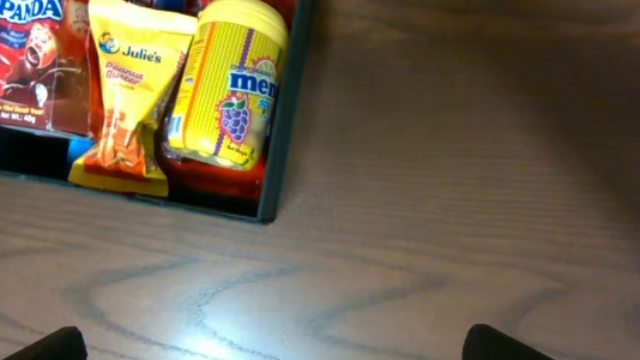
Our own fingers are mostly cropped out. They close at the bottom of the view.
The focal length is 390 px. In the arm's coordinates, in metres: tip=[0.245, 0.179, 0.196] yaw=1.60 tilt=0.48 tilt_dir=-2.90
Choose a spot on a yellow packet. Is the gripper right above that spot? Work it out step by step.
Yellow packet: at (142, 35)
Where the gripper would land: (298, 269)
Gap right in the image ~ -0.096 m
Gap up in the image ~ 0.150 m
Image right, in the arm's axes = (cos(yaw), sin(yaw)) = (cos(1.60), sin(1.60)) = (-0.029, 1.000)
Image up, in the arm's axes = (-sin(yaw), cos(yaw)) = (-1.000, -0.029)
Move = gap right * image right + gap up * image up = -0.096 * (-0.029, 1.000) + 0.150 * (-1.000, -0.029) = (-0.147, -0.100) m
New position = tip + move = (0.245, 0.179) + (-0.147, -0.100) = (0.098, 0.079) m
Length of the move = sqrt((-0.147)**2 + (-0.100)**2) = 0.178 m
Lined up (within 0.02 m)? 0.178 >= 0.02, so no
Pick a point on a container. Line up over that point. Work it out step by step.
Container: at (7, 151)
Where the gripper would land: (298, 269)
Gap right in the image ~ -0.201 m
Gap up in the image ~ 0.082 m
Image right, in the arm's axes = (cos(yaw), sin(yaw)) = (cos(1.60), sin(1.60)) = (-0.029, 1.000)
Image up, in the arm's axes = (-sin(yaw), cos(yaw)) = (-1.000, -0.029)
Move = gap right * image right + gap up * image up = -0.201 * (-0.029, 1.000) + 0.082 * (-1.000, -0.029) = (-0.076, -0.203) m
New position = tip + move = (0.245, 0.179) + (-0.076, -0.203) = (0.169, -0.024) m
Length of the move = sqrt((-0.076)**2 + (-0.203)**2) = 0.217 m
Lined up already (within 0.02 m)? 0.217 >= 0.02, so no
